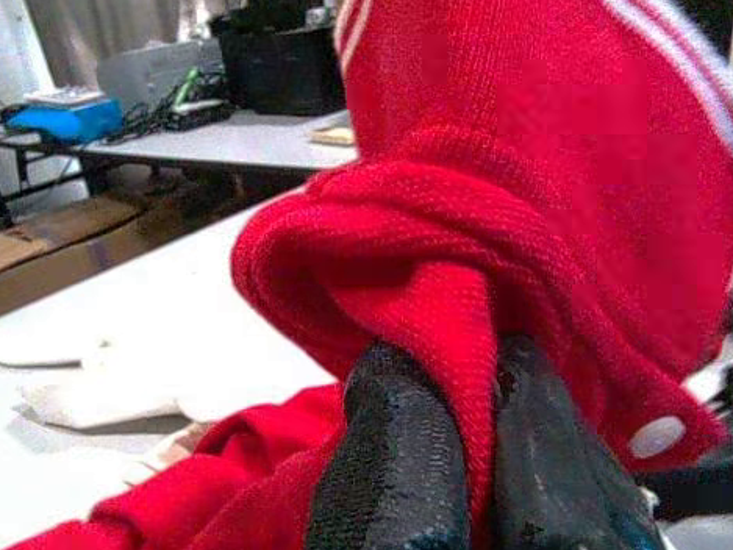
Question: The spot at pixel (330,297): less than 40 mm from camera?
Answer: No

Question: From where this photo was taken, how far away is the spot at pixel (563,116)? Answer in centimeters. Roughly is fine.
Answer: Approx. 10 cm

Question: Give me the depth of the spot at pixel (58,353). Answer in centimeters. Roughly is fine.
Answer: Approx. 53 cm

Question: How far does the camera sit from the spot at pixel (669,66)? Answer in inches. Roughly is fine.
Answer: Approx. 4 in

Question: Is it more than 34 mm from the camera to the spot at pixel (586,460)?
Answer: Yes

